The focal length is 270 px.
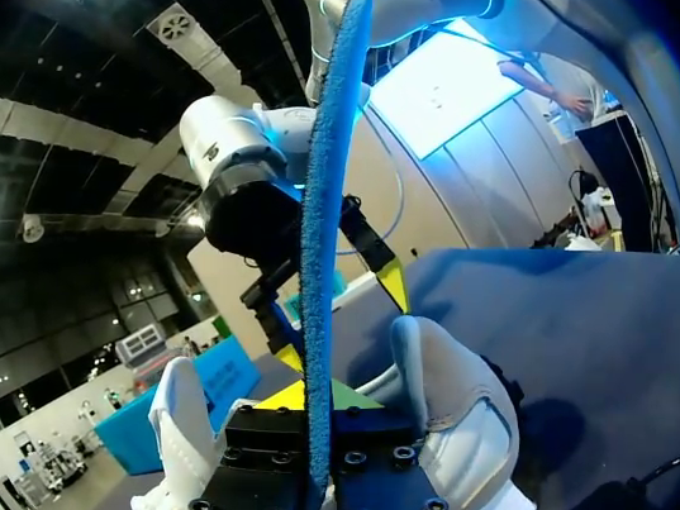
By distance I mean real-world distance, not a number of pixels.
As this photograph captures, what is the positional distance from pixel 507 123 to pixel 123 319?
8.893m

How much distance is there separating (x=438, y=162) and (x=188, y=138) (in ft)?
6.489

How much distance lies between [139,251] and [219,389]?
28.252 feet

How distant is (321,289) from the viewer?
60 millimetres

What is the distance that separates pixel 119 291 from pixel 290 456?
336.05 inches

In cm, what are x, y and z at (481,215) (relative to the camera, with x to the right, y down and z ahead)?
(113.4, -33.1, 191.7)

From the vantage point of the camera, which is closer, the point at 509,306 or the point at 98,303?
the point at 509,306

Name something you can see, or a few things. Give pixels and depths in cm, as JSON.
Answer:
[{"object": "insole", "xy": [322, 210], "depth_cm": 5.7}, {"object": "shoe", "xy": [455, 405], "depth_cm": 7.3}]

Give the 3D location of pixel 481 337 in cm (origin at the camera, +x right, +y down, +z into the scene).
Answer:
(15.8, 8.7, 25.6)

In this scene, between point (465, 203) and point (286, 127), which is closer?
point (286, 127)

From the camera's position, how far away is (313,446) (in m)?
0.062

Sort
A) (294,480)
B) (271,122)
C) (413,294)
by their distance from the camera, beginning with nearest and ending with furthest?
(294,480) < (271,122) < (413,294)

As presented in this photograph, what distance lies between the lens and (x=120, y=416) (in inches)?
11.36

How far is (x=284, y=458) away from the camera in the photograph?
0.058m

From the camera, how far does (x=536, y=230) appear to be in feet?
6.349

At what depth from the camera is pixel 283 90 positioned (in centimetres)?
491.0

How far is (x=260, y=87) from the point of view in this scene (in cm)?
453.1

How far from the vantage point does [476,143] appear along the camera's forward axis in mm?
1908
